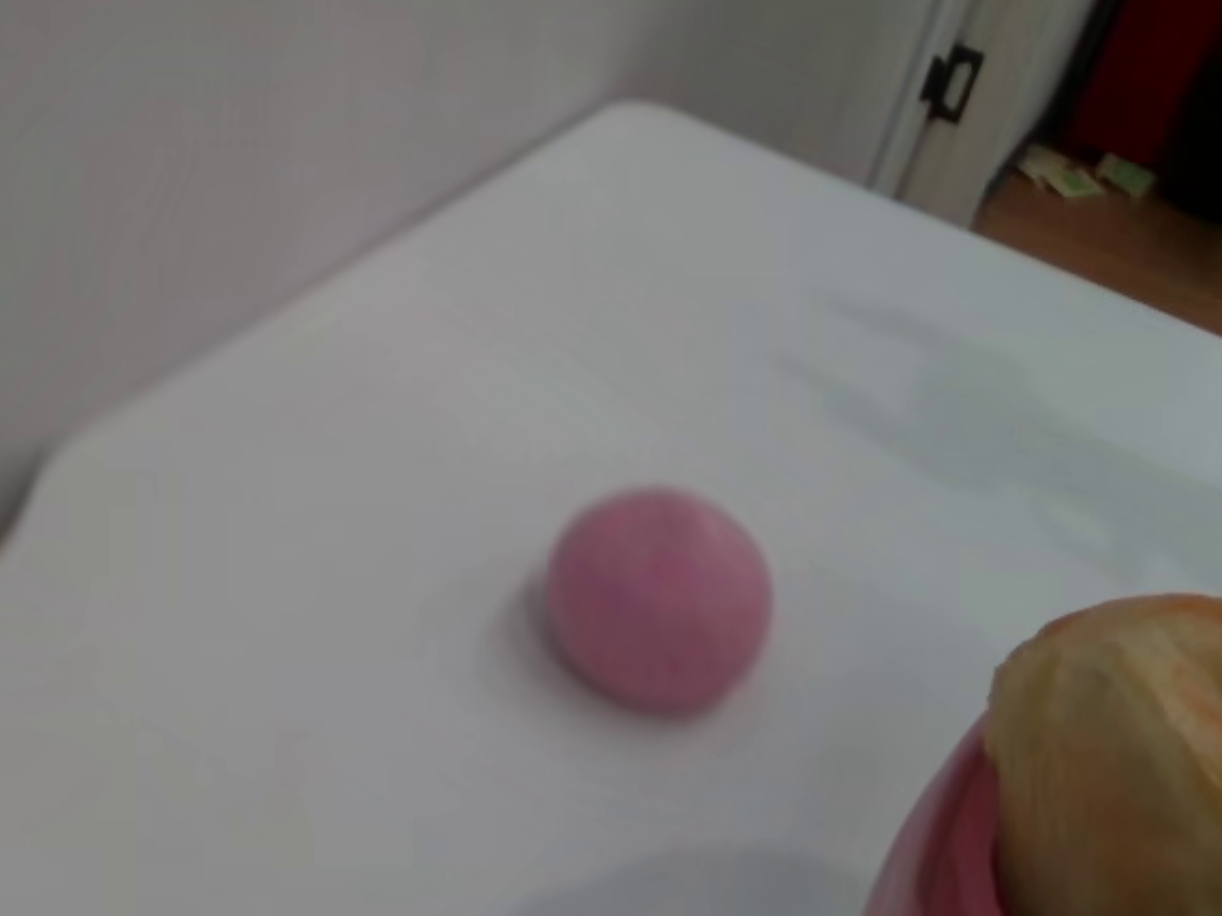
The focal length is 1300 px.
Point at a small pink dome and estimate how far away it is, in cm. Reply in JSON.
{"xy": [660, 596], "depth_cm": 35.5}
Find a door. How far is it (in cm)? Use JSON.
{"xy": [1030, 16], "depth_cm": 202.3}
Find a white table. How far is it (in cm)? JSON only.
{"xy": [292, 596], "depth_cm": 38.8}
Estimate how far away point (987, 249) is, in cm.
61.1
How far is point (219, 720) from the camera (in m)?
0.351
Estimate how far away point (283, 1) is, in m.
0.425
